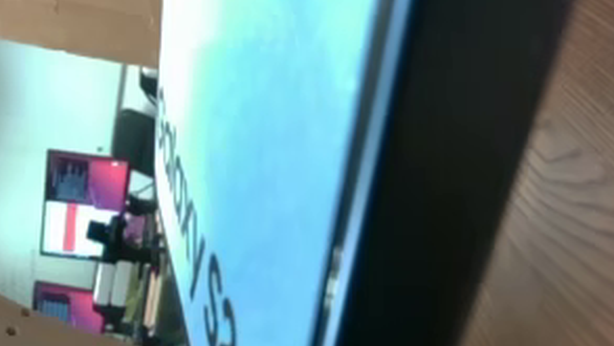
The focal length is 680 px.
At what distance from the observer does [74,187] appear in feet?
10.654

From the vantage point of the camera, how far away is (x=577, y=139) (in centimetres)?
42.3

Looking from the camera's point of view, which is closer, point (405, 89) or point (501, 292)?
point (405, 89)

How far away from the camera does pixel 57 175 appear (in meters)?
3.243

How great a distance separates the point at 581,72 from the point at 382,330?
423mm

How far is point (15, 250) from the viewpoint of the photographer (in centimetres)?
417.1

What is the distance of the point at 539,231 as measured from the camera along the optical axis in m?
0.440

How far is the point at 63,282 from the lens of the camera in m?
4.050

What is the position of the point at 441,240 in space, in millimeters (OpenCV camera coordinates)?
(8, 4, 41)

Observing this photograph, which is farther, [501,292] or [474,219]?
[501,292]

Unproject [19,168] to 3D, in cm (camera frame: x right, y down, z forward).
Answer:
(-178.7, -3.0, 406.3)

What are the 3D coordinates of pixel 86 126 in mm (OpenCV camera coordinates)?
(-1329, -279, 4006)

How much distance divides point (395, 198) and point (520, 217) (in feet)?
1.452

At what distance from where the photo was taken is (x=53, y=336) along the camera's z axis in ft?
1.181

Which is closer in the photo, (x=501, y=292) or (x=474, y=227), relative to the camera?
(x=474, y=227)

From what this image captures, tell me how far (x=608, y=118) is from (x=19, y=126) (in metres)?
4.062

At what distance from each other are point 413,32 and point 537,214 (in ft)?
1.414

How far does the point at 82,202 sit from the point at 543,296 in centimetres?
311.3

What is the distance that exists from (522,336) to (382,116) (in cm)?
42.9

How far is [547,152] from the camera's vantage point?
446mm

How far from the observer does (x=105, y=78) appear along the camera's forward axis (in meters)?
3.934
